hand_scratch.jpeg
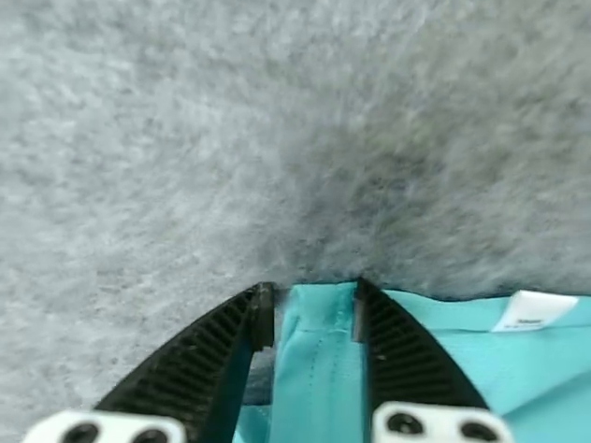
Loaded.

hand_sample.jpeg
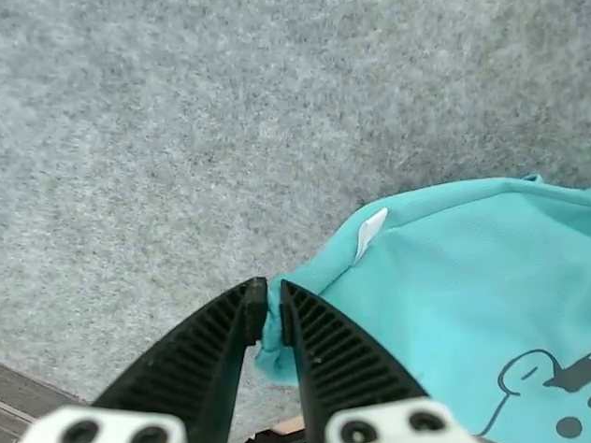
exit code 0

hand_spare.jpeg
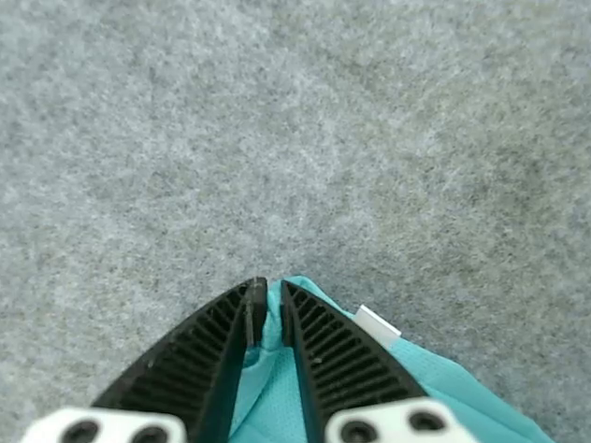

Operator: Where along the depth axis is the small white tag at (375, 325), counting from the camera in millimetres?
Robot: 143 mm
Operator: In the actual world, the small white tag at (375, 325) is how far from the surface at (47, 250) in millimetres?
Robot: 112 mm
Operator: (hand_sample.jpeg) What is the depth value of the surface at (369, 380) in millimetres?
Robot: 88 mm
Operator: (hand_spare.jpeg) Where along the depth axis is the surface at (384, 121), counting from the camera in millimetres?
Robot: 137 mm
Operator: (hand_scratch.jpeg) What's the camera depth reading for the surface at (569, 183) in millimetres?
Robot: 106 mm
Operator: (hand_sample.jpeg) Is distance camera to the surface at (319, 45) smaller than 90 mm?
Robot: Nope
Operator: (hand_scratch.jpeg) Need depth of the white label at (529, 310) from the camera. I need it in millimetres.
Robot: 122 mm
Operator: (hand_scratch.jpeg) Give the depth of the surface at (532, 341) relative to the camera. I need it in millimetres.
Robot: 130 mm
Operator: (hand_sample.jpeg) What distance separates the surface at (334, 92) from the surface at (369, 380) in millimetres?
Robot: 120 mm
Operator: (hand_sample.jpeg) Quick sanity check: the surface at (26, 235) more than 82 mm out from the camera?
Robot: Yep
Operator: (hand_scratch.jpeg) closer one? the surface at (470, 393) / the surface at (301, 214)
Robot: The surface at (470, 393)
